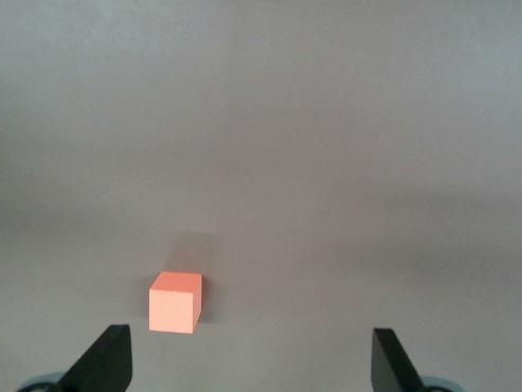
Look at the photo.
Query: If the goal is to get the orange block located at (176, 303) nearer the photo's vertical midline, should I tap its right or left side?
Result: left
Query: If the gripper must move away from the orange block located at (176, 303), should it shift left or right in this view?
Result: right
